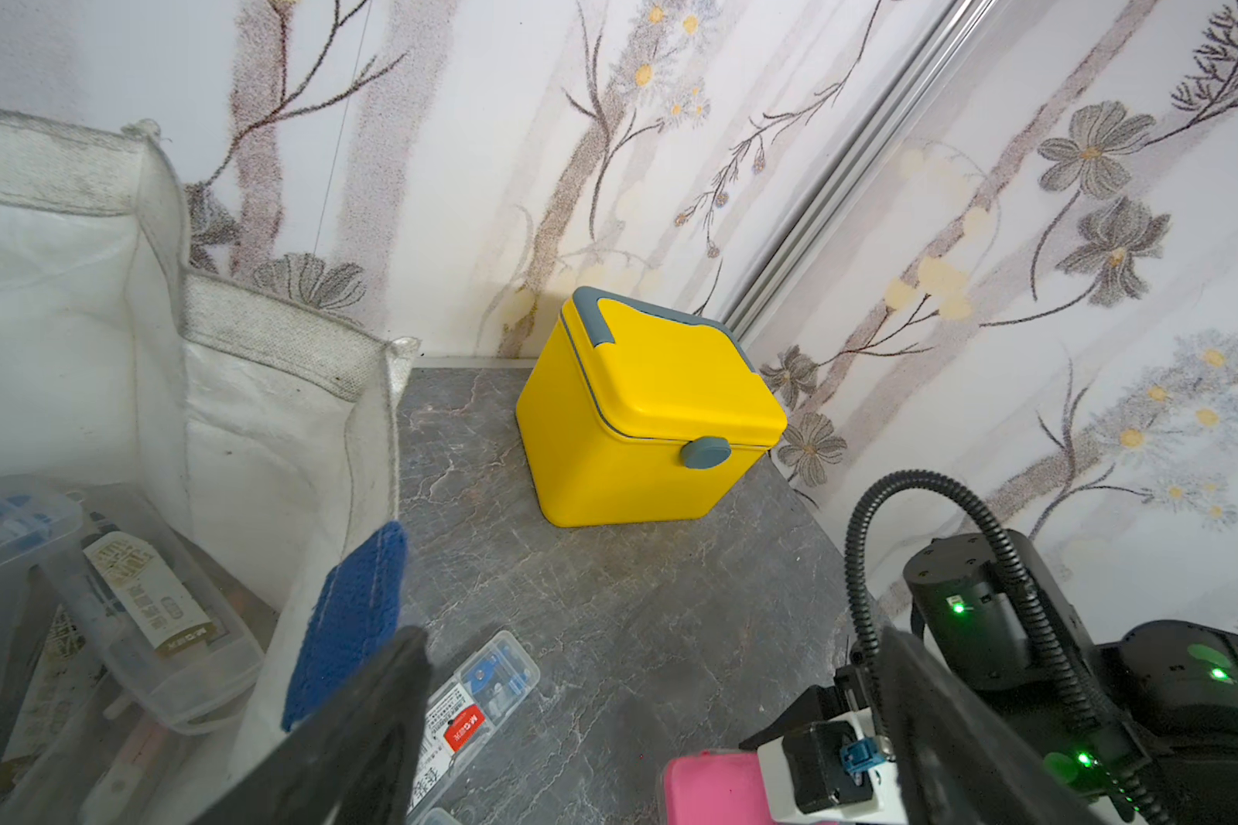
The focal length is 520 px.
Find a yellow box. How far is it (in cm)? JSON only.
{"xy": [650, 414], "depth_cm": 39.0}
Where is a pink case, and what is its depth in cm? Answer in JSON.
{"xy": [712, 784], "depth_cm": 29.6}
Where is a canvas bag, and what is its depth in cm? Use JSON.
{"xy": [93, 363], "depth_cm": 21.9}
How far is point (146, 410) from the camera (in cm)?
23.6
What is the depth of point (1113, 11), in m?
0.56
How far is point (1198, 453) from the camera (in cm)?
50.8
